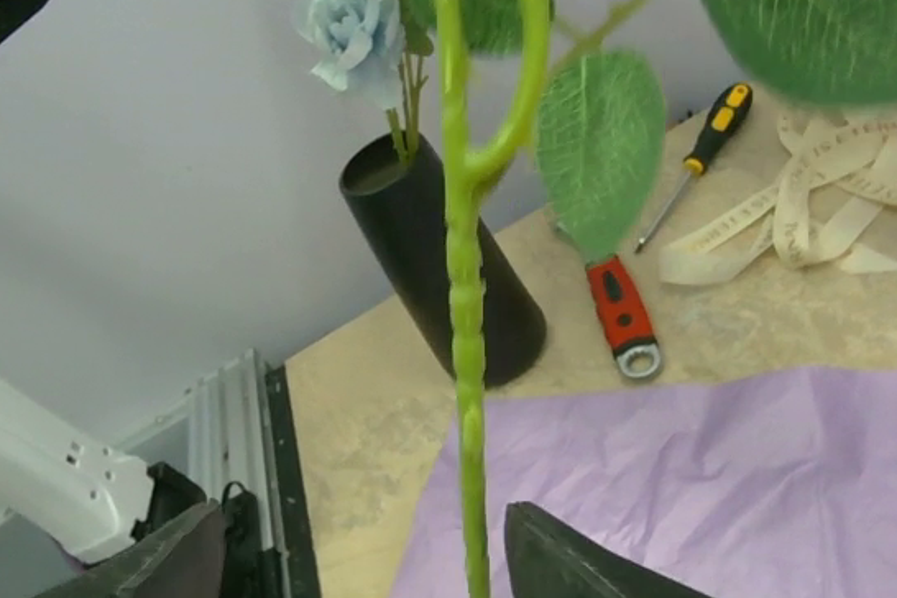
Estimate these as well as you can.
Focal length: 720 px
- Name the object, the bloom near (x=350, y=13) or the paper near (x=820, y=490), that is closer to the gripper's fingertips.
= bloom
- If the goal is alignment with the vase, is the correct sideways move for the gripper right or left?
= right
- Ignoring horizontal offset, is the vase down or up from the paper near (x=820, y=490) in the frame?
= up
